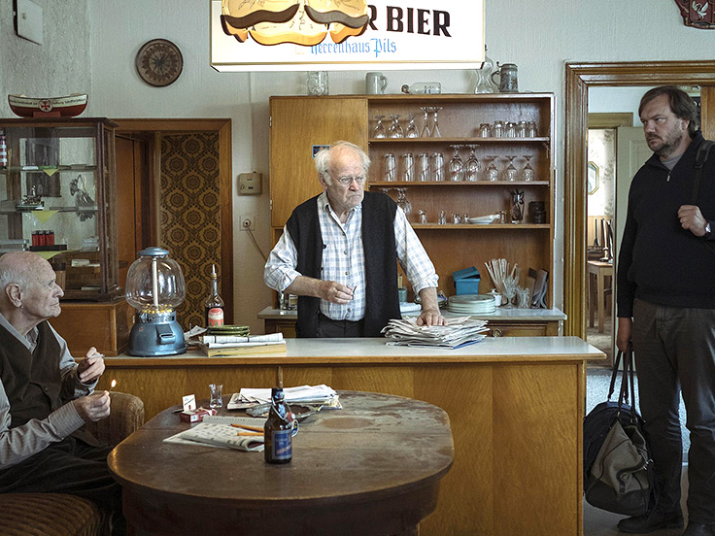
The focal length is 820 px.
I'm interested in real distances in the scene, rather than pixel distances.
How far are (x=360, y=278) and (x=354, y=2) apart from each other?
3.95ft

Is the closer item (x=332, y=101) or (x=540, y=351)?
(x=540, y=351)

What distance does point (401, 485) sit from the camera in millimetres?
1807

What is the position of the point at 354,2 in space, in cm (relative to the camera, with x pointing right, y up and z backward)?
(-1, 83, -258)

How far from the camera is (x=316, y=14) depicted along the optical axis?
8.25 feet

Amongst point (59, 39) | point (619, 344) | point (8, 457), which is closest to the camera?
point (8, 457)

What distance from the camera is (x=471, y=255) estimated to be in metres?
5.08

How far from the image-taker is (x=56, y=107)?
3.63 meters

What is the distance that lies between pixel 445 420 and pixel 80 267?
6.15 ft

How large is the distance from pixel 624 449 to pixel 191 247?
519 cm

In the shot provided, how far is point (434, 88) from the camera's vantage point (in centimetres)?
479

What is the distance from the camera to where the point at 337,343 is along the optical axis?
3.16m

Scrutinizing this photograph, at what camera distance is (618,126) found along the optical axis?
7.41 metres

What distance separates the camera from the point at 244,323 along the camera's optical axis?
5.09 m

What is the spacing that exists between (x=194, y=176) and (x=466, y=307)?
3.85 metres

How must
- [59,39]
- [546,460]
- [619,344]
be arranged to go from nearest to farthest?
[546,460]
[619,344]
[59,39]

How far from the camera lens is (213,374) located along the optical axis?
2.92 metres

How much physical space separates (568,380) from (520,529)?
22.0 inches

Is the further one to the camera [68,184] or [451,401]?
[68,184]

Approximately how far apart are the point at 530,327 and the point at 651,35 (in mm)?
1879

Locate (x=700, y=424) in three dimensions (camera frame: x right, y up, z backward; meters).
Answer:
(1.30, -0.59, -3.11)

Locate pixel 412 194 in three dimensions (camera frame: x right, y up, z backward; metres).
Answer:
(0.34, 0.45, -5.05)

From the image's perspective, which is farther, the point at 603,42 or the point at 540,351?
the point at 603,42
